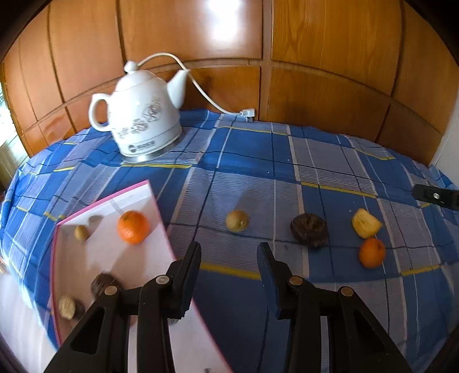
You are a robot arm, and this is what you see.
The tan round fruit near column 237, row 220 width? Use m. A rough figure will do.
Best guess: 0.03 m.

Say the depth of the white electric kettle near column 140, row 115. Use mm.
254 mm, roughly.

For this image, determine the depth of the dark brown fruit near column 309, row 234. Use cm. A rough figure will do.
The dark brown fruit near column 309, row 234 sits about 18 cm away.

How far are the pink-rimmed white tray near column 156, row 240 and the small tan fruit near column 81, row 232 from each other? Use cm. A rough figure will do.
Estimated: 13 cm.

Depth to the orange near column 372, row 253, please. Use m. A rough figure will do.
The orange near column 372, row 253 sits about 0.15 m away.

